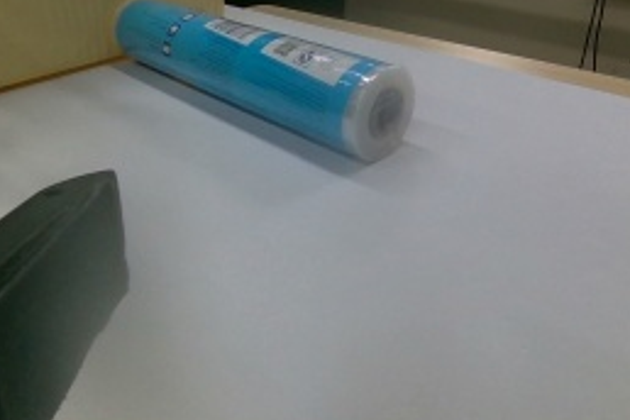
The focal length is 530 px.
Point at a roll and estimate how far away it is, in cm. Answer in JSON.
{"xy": [325, 91], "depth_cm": 31.2}
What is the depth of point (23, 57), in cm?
44.5
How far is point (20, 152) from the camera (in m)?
0.35
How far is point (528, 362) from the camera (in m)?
0.20
